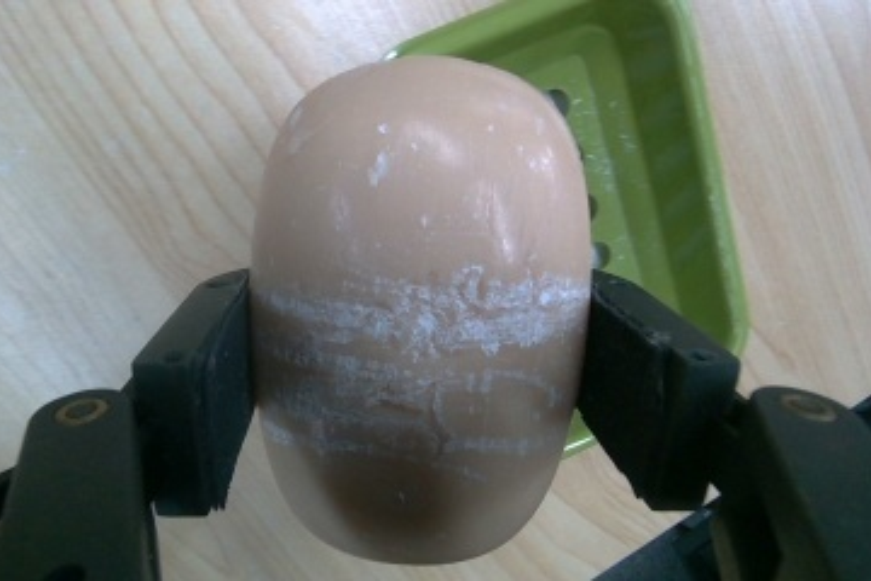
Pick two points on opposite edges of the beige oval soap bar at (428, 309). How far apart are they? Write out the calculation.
Actual span ≈ 4.8 cm
Edges: (252, 309), (586, 309)
Span in pixels = 586 - 252 = 334 px
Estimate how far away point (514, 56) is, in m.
0.149
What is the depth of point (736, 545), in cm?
6.2
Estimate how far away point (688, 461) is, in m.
0.068
